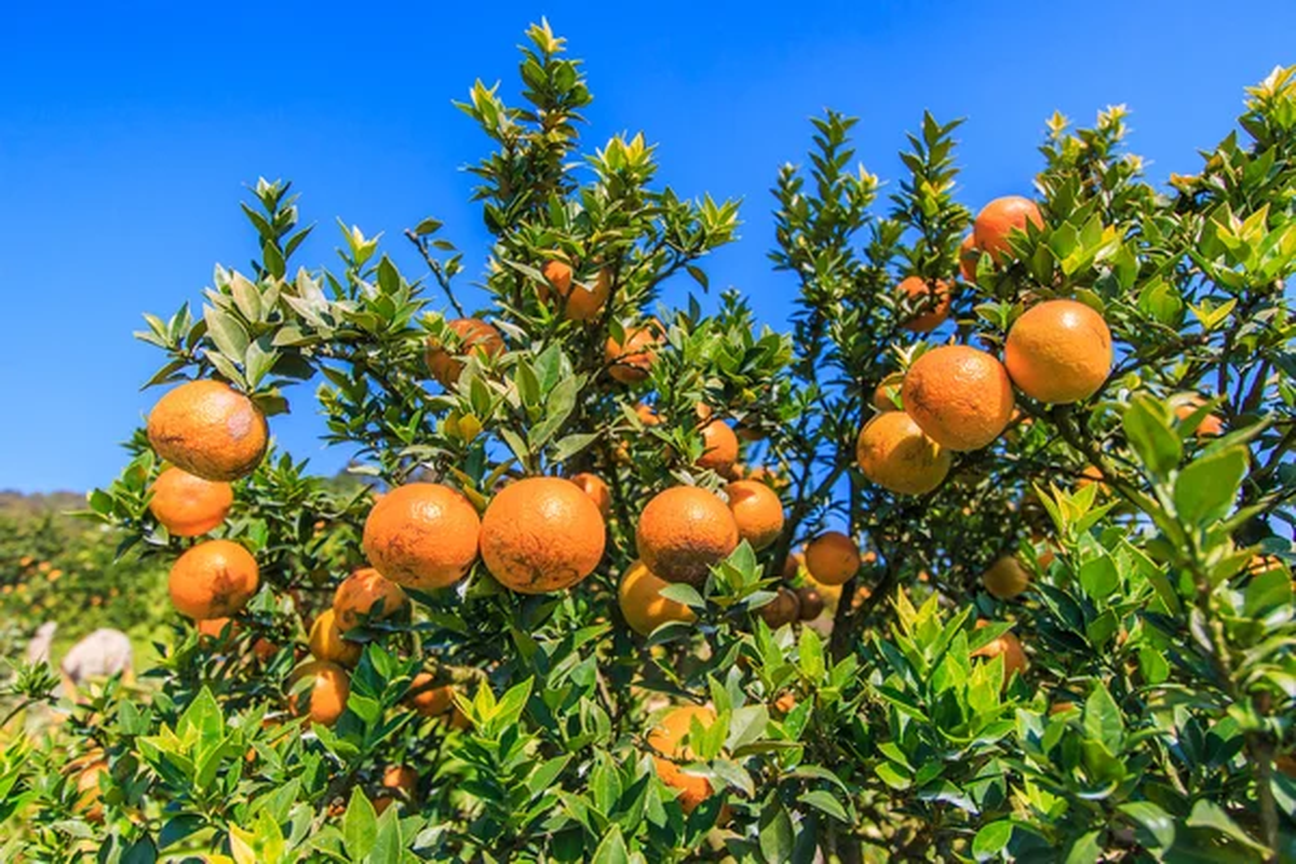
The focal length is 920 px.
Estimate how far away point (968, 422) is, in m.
0.643
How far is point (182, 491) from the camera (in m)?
0.848
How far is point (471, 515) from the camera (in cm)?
64.2
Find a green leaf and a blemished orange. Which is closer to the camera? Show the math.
Green leaf: at (1210, 487), depth: about 39.3 cm
Blemished orange: at (541, 536), depth: about 59.1 cm
Compare the depths: 39.3 < 59.1
Closer: green leaf
